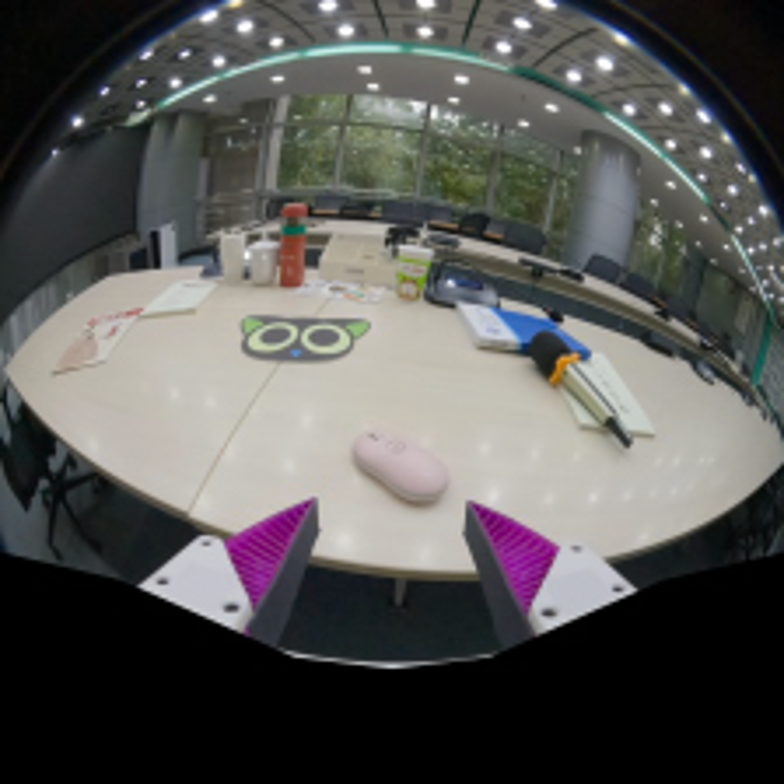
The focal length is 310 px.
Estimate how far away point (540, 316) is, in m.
0.822
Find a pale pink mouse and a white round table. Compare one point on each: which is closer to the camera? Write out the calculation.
Pale pink mouse: at (400, 467), depth ≈ 28.1 cm
White round table: at (211, 414), depth ≈ 33.3 cm
Depths: 28.1 < 33.3
Closer to the camera: pale pink mouse
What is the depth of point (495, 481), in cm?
31.4
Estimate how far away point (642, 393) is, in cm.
55.7
